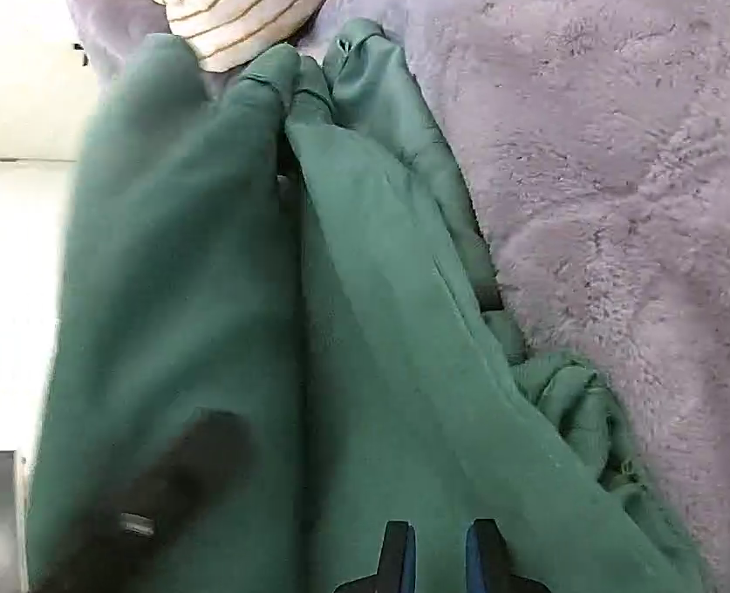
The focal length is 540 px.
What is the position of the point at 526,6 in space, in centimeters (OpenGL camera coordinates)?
(3.6, 7.2, -11.2)

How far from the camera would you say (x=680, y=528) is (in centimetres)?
6.7

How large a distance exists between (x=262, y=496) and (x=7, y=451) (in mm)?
1966

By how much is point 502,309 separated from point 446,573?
60 mm

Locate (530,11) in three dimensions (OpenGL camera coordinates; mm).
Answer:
(36, 70, -110)

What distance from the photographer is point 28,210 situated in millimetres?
2416

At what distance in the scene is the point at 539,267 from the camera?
0.347 feet

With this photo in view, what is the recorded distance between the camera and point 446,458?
0.111 meters

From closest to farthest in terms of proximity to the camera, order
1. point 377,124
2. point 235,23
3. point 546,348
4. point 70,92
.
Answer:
point 546,348, point 377,124, point 235,23, point 70,92

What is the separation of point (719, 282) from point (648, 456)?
0.031 meters

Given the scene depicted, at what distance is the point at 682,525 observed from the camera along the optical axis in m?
0.067

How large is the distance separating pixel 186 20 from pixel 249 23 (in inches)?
1.81

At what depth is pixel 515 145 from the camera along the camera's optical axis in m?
0.115

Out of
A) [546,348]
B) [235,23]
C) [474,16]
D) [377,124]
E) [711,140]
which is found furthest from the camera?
[235,23]

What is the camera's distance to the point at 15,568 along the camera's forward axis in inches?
51.52

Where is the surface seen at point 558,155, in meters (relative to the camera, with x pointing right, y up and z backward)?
(0.039, 0.030, -0.103)

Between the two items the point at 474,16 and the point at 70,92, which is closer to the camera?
the point at 474,16

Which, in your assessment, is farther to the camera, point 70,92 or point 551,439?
point 70,92

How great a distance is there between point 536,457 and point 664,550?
0.029 metres

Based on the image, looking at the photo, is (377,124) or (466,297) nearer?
(466,297)

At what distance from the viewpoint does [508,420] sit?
0.094m

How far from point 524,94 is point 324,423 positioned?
0.323ft

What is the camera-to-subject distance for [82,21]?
43.2cm
